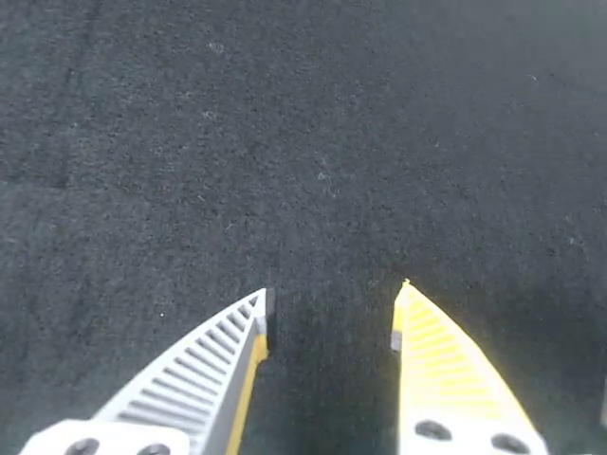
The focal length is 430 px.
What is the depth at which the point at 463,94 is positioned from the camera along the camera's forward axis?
267 mm

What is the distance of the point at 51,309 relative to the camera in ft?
0.525

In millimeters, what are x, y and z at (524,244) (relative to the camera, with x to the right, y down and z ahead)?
(120, 12, 224)

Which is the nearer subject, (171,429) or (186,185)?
(171,429)

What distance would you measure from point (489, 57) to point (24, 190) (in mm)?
284

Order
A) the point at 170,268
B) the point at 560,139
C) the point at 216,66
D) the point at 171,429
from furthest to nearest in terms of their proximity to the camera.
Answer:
1. the point at 560,139
2. the point at 216,66
3. the point at 170,268
4. the point at 171,429

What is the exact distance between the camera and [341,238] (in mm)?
201

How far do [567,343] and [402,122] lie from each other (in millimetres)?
138

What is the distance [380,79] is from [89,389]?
0.710 feet

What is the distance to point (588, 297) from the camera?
8.57 inches

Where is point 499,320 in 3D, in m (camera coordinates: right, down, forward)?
(0.095, 0.046, 0.200)

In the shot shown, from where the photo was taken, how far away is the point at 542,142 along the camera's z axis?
0.263 metres

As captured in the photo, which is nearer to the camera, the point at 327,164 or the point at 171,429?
the point at 171,429

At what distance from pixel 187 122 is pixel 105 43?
64mm

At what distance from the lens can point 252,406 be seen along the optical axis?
0.160 metres

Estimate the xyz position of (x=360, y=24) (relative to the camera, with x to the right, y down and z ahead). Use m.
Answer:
(0.043, -0.126, 0.276)

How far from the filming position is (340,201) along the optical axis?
0.691 ft

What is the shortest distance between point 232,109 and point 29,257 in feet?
0.375

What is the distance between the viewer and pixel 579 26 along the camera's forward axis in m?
0.335

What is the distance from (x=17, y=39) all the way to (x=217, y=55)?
0.322 feet

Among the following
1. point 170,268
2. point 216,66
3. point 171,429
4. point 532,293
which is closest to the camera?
point 171,429

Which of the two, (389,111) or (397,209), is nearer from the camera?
(397,209)

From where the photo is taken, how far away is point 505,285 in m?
0.210
